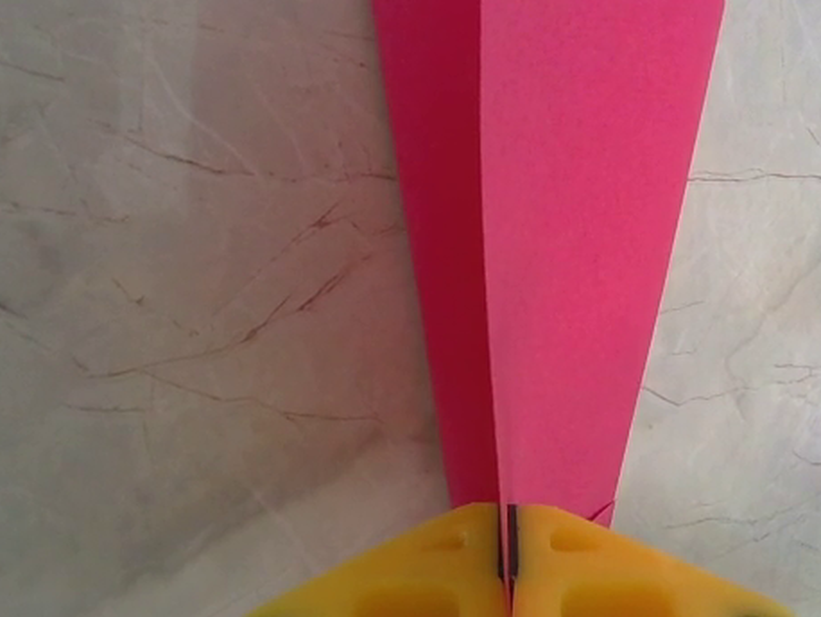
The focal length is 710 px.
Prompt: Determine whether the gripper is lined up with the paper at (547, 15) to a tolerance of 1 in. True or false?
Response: False

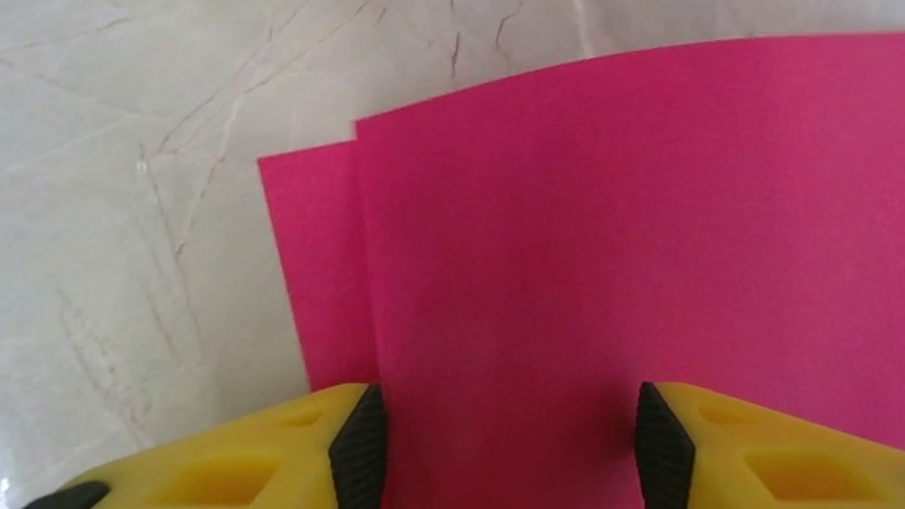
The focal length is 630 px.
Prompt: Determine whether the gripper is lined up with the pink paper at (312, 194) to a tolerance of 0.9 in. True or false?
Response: False

